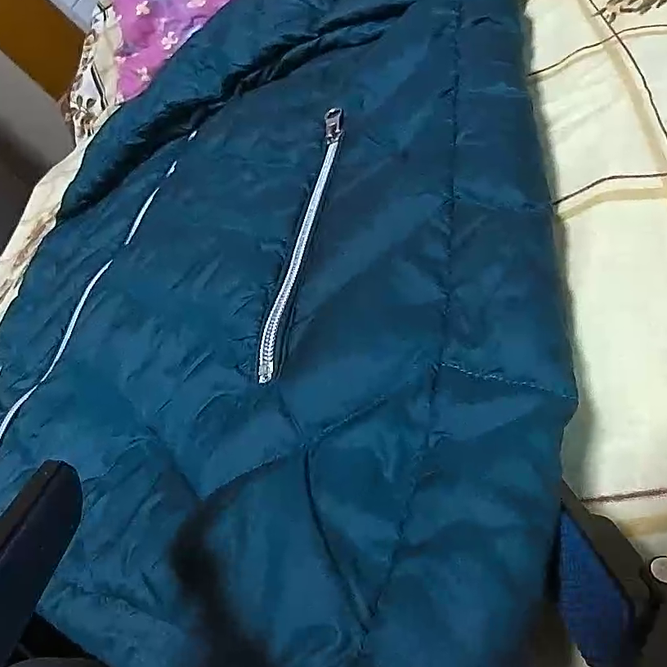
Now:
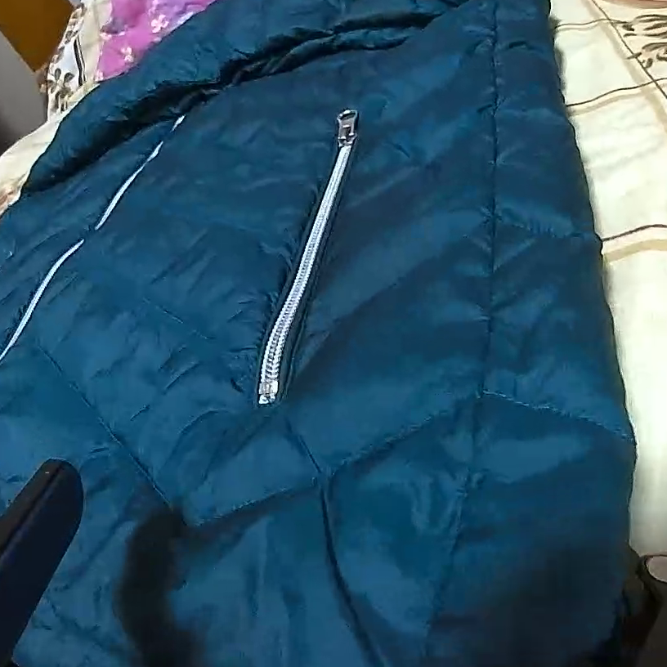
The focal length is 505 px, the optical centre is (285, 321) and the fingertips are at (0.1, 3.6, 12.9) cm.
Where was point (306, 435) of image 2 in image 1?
[296, 407]
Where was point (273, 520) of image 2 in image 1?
[264, 483]
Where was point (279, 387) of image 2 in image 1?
[274, 367]
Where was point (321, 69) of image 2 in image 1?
[309, 72]
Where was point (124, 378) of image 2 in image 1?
[152, 376]
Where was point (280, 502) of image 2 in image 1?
[272, 467]
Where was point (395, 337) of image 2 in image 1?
[370, 315]
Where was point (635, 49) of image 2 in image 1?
[600, 5]
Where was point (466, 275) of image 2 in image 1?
[429, 257]
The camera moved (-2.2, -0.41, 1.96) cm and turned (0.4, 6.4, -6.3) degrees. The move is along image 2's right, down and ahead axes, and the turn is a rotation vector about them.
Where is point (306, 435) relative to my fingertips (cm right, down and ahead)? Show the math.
Match in image 1: (296, 407)
Lens distortion: small
With the camera's turn undone = (296, 407) rotated by (-0.4, -6.4, 6.3) degrees = (230, 409)
Parallax in x = 230 - 306 = -76 px
Pixels from centre = 230 - 285 = -55 px
Depth = (focal length × move right - pixels from centre × move ahead) / parallax = (505 × (-2.2) - (-55) × 1.96) / (-76) = (-1111 - (-107.8)) / (-76) = -1003.2 / (-76) = 13.2 cm
Right of the camera = (x - centre x) × depth / focal length = (306 - 285) × 13.2 / 505 = 0.5 cm
Down from the camera = (y - centre y) × depth / focal length = (435 - 321) × 13.2 / 505 = 3.0 cm
Offset = (right, down, depth) - fingertips = (0.5, 3.0, 13.2) - (0.1, 3.6, 12.9) = (0.4, -0.6, 0.3) cm
Between the fingers? yes
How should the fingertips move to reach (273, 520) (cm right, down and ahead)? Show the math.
Match in image 1: (264, 483)
Lens distortion: small
With the camera's turn undone = (264, 483) rotated by (-0.4, -6.4, 6.3) degrees = (189, 483)
Parallax in x = 189 - 273 = -84 px
Pixels from centre = 189 - 285 = -96 px
Depth = (focal length × move right - pixels from centre × move ahead) / parallax = (505 × (-2.2) - (-96) × 1.96) / (-84) = (-1111 - (-188.16)) / (-84) = -922.84 / (-84) = 11.0 cm
Right of the camera ≈ -0.3 cm
Down from the camera ≈ 4.6 cm
Offset = (right, down, depth) - fingertips = (-0.3, 4.6, 11.0) - (0.1, 3.6, 12.9) = (-0.4, 1.0, -1.9) cm
Between the fingers? yes
